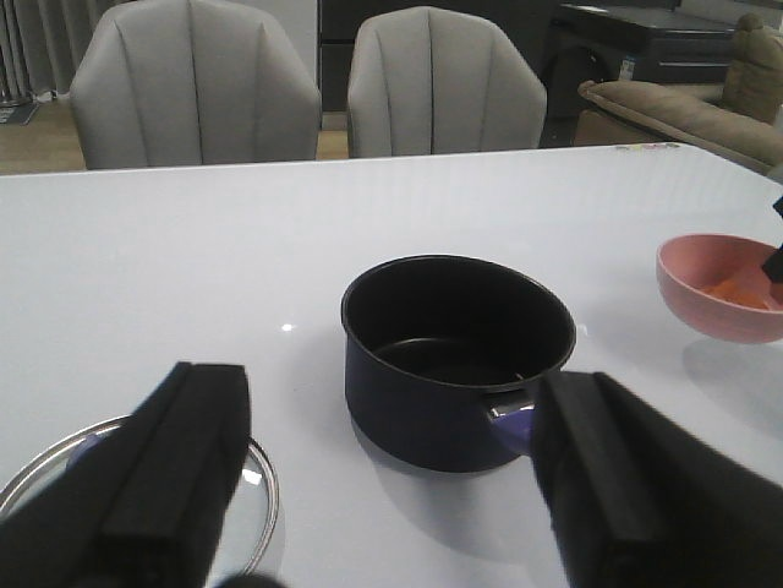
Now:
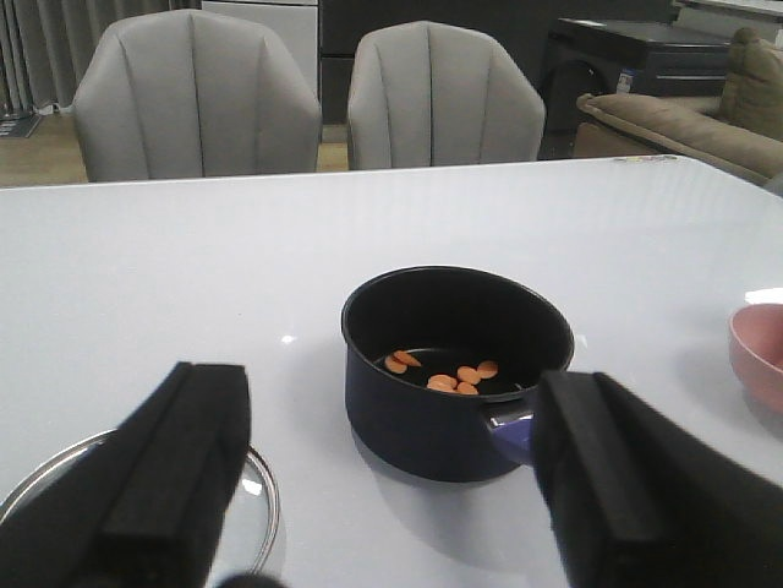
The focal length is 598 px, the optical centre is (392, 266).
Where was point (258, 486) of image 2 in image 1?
[258, 477]
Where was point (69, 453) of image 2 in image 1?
[66, 443]
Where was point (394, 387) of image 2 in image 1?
[394, 377]
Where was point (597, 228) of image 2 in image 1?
[599, 217]
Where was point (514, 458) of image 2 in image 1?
[514, 449]
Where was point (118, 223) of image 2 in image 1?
[116, 211]
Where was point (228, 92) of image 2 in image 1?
[226, 79]
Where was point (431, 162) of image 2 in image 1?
[431, 149]
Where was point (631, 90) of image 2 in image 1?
[634, 76]
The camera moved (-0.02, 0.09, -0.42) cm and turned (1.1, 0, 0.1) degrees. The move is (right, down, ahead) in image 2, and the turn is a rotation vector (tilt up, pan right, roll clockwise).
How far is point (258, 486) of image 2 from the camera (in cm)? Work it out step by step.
Match in image 1: (258, 477)
Lens distortion: small
Without the rotation = (258, 477) rotated by (-1.1, 0, -0.1) degrees = (257, 490)
Shift in y = 490 - 486 = 4 px, too small to triangulate
Depth by eye: about 40.7 cm
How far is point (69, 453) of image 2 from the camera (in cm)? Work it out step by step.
Match in image 1: (66, 443)
Lens distortion: small
Without the rotation = (66, 443) rotated by (-1.1, 0, -0.1) degrees = (64, 456)
Shift in x = 64 - 69 = -5 px, too small to triangulate
Depth by eye: about 41.4 cm
